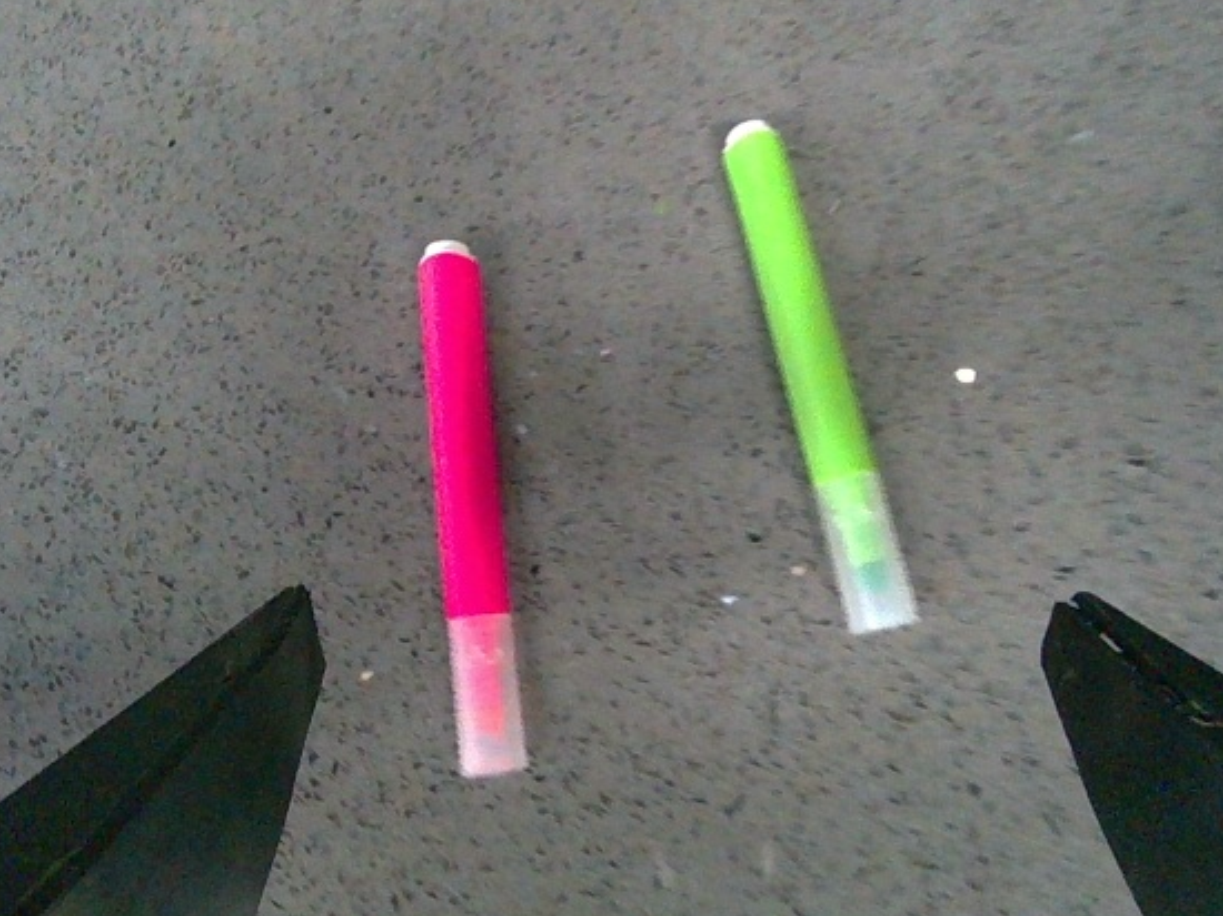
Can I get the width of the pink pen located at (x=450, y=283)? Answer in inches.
Roughly 0.6 in.
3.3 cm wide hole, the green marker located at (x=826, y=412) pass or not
Yes.
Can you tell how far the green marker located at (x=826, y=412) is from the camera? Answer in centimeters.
Roughly 20.6 cm.
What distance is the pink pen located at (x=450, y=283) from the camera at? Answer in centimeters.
Roughly 22.3 cm.
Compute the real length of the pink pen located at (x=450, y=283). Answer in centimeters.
Roughly 12.7 cm.
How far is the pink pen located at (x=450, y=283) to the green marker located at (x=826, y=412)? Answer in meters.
Roughly 0.097 m.
